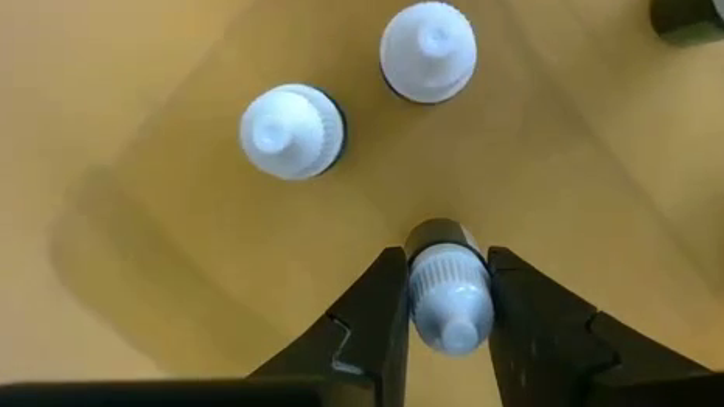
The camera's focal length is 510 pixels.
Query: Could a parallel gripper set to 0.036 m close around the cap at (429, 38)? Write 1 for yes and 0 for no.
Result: 1
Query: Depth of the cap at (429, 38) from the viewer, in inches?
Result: About 3.2 in
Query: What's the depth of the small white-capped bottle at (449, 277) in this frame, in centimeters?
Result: About 9.0 cm
